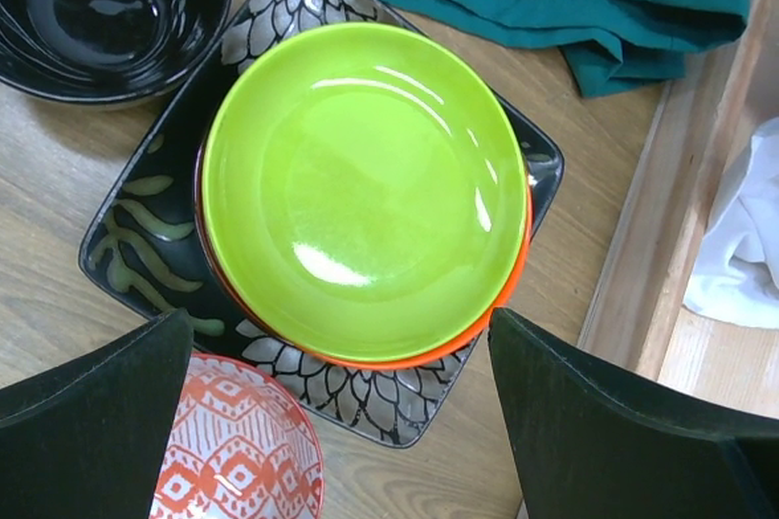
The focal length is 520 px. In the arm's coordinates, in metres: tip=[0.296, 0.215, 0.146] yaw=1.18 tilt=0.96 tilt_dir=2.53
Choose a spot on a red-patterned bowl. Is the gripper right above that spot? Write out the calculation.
Red-patterned bowl: at (239, 494)
Spot straight below the gripper: (291, 308)
Gap right in the picture ≈ -0.018 m
Gap up in the picture ≈ -0.092 m
Picture right, in the arm's axes = (cos(yaw), sin(yaw)) = (cos(1.18), sin(1.18)) = (0.381, 0.925)
Picture up, in the arm's axes = (-sin(yaw), cos(yaw)) = (-0.925, 0.381)
Move = gap right · picture right + gap up · picture up = -0.018 · (0.381, 0.925) + (-0.092) · (-0.925, 0.381) = (0.078, -0.052) m
Goal = tip + move = (0.296, 0.215) + (0.078, -0.052) = (0.374, 0.163) m
Distance to move = √(0.078² + (-0.052)²) = 0.094 m
Lined up (within 0.02 m)? 0.094 ≥ 0.02, so no
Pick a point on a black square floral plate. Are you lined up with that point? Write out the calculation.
Black square floral plate: at (141, 256)
Spot straight below the gripper: (291, 308)
Gap right in the picture ≈ -0.063 m
Gap up in the picture ≈ 0.024 m
Picture right, in the arm's axes = (cos(yaw), sin(yaw)) = (cos(1.18), sin(1.18)) = (0.381, 0.925)
Picture up, in the arm's axes = (-sin(yaw), cos(yaw)) = (-0.925, 0.381)
Move = gap right · picture right + gap up · picture up = -0.063 · (0.381, 0.925) + 0.024 · (-0.925, 0.381) = (-0.046, -0.049) m
Goal = tip + move = (0.296, 0.215) + (-0.046, -0.049) = (0.250, 0.166) m
Distance to move = √((-0.046)² + (-0.049)²) = 0.067 m
Lined up (within 0.02 m)? 0.067 ≥ 0.02, so no
